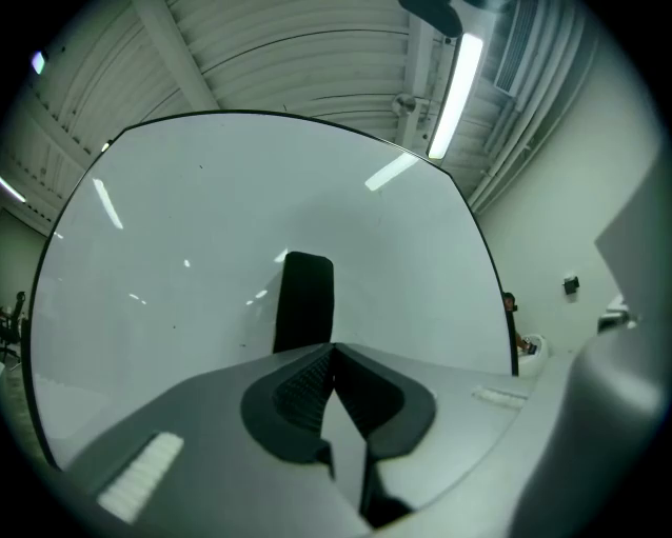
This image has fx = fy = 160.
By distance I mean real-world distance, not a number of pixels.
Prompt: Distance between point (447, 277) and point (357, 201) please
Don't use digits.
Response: Twenty-two centimetres

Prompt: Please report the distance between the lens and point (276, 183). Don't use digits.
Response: Twenty-one centimetres

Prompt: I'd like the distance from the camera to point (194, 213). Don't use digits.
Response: Sixteen centimetres

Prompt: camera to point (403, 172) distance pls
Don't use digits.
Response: Thirty-six centimetres

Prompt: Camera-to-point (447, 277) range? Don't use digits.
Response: Twenty-seven centimetres

